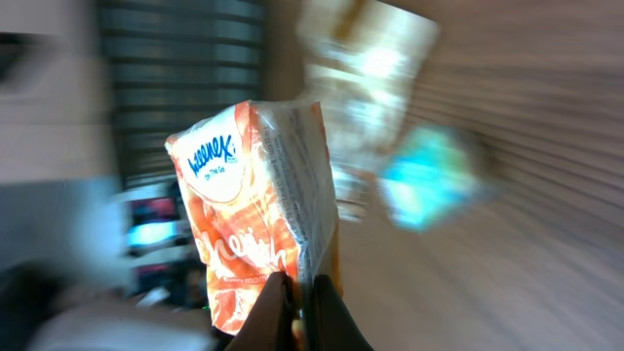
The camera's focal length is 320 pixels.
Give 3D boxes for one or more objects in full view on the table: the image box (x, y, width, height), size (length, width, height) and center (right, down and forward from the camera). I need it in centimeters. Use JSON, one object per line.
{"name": "blue plastic packet", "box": [379, 126, 103, 105], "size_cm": [9.8, 7.1, 3.2], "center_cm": [7.5, 0.6, 24.3]}

